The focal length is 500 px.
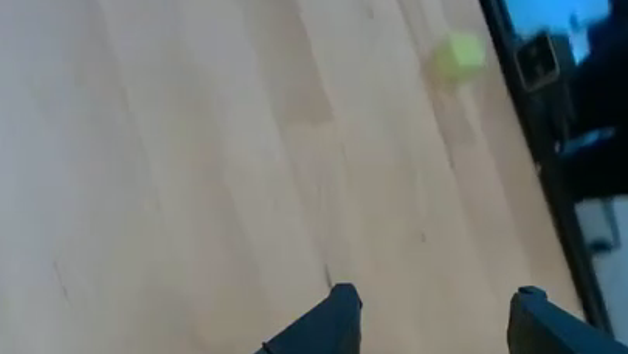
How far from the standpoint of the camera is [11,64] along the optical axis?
0.360m

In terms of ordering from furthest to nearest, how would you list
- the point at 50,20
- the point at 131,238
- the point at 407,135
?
the point at 407,135
the point at 50,20
the point at 131,238

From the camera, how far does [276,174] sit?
38.5 cm

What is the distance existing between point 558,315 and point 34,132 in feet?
1.150

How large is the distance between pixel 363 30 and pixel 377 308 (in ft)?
0.774

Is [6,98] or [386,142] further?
[386,142]

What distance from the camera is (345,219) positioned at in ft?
1.277

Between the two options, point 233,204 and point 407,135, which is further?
point 407,135

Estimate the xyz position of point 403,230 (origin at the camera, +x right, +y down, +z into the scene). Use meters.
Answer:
(0.073, 0.043, 0.400)

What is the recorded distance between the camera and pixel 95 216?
344mm

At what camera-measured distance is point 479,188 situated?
433 mm

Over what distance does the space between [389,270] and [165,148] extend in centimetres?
18.7

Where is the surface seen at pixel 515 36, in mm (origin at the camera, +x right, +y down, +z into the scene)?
(198, -138, 483)

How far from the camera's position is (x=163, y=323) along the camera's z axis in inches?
13.19

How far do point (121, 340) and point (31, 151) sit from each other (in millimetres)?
132

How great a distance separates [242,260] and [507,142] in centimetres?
26.7

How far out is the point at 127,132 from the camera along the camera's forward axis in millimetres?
366

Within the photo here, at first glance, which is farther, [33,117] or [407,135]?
[407,135]

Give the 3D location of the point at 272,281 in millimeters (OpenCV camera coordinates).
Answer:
(-29, 75, 361)

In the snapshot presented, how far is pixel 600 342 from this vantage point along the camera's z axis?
0.069 meters

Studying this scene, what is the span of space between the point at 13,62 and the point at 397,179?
275mm

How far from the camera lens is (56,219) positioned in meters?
0.338

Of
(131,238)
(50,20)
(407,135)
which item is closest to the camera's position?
(131,238)
